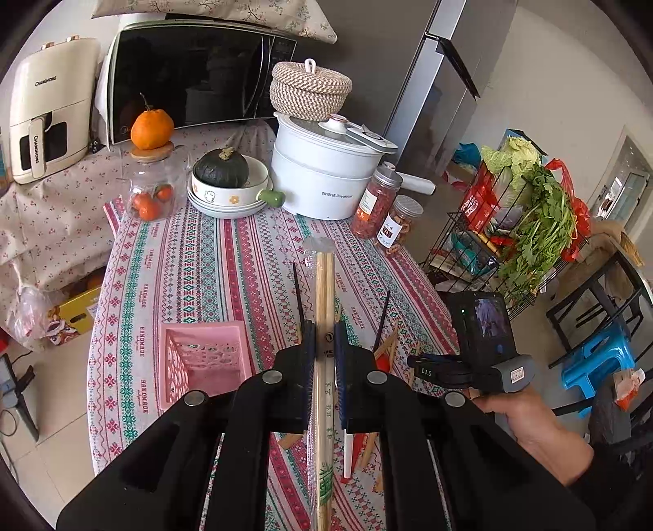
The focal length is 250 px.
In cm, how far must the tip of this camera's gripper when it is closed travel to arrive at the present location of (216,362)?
17.7

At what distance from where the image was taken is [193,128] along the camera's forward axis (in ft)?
1.599

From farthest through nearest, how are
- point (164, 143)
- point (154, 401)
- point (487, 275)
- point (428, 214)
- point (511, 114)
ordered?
point (511, 114), point (428, 214), point (487, 275), point (164, 143), point (154, 401)

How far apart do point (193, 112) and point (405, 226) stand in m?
0.525

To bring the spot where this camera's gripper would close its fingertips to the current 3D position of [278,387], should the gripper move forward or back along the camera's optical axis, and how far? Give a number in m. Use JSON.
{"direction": "back", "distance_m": 0.055}

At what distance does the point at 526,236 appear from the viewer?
0.326m

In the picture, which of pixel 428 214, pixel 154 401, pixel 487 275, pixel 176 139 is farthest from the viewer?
pixel 428 214

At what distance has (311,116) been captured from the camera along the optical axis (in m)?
0.441

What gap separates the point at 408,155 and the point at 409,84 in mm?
225

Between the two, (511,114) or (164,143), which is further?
(511,114)

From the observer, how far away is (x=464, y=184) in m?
2.250

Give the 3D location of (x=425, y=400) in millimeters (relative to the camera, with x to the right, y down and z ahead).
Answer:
(34, 45, 72)

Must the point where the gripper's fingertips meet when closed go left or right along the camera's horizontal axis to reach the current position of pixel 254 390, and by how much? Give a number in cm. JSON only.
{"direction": "left", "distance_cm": 2.3}

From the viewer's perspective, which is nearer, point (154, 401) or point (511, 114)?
point (154, 401)

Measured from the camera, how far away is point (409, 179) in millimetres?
588

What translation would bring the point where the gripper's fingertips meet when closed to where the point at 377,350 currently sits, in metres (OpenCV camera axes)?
(0.072, 0.082, 0.203)

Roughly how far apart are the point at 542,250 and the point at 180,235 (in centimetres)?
64.6

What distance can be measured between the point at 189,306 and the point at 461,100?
1105 mm

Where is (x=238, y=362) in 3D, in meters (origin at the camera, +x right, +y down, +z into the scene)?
(-0.099, 0.107, 0.257)

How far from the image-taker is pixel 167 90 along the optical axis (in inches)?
13.29

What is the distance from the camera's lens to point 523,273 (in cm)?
37.2

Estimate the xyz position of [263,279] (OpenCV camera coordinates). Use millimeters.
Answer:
(-97, 19, 379)

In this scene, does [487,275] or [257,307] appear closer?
[257,307]

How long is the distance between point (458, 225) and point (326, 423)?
0.546m

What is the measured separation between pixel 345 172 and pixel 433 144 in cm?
60.0

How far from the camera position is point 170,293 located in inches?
11.94

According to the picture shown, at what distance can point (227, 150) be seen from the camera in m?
0.387
